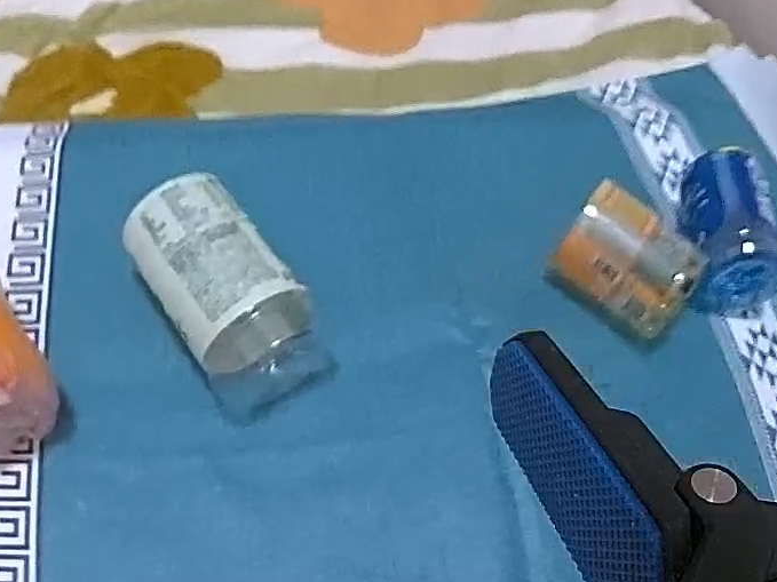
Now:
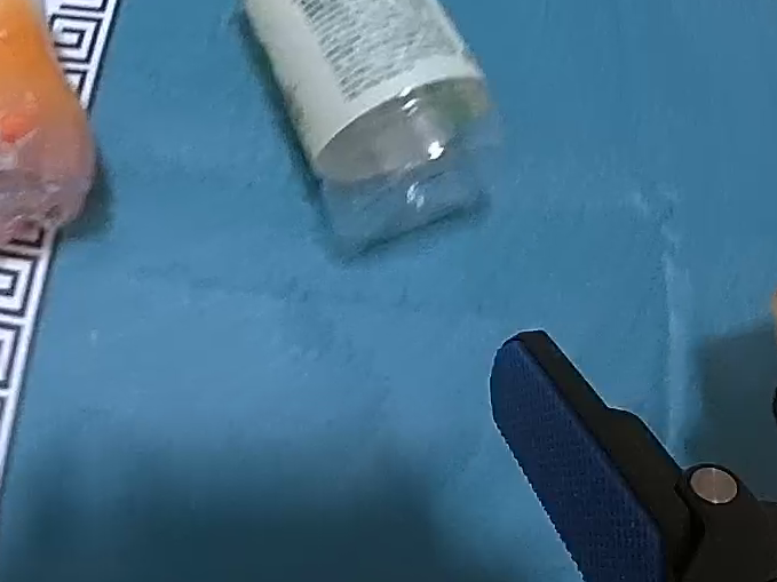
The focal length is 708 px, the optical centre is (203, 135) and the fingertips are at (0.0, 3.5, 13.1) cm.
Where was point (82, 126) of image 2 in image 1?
[45, 367]
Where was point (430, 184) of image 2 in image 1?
[285, 363]
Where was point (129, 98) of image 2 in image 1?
[72, 342]
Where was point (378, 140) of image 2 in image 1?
[238, 343]
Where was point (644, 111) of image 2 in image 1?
[450, 268]
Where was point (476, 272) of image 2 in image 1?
[335, 414]
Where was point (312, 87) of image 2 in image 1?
[189, 317]
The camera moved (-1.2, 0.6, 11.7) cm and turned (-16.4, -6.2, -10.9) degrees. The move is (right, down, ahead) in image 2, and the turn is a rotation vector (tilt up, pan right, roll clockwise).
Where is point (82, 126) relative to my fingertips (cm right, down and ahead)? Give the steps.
In image 1: (45, 367)
Lens distortion: too large to triangulate
Estimated depth ≈ 21.4 cm
Right of the camera = (x - centre x) * depth / focal length = (82 - 203) * 21.4 / 708 = -3.7 cm
Down from the camera = (y - centre y) * depth / focal length = (126 - 135) * 21.4 / 708 = -0.3 cm
Offset = (right, down, depth) - fingertips = (-3.7, -0.3, 21.4) - (0.0, 3.5, 13.1) = (-3.7, -3.8, 8.3) cm
Between the fingers? no
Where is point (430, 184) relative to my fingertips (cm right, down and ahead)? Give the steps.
In image 1: (285, 363)
Lens distortion: too large to triangulate
Estimated depth ≈ 24.0 cm
Right of the camera ≈ 8.0 cm
Down from the camera ≈ 1.7 cm
Offset = (right, down, depth) - fingertips = (8.0, 1.7, 24.0) - (0.0, 3.5, 13.1) = (8.0, -1.8, 10.9) cm
Between the fingers? no
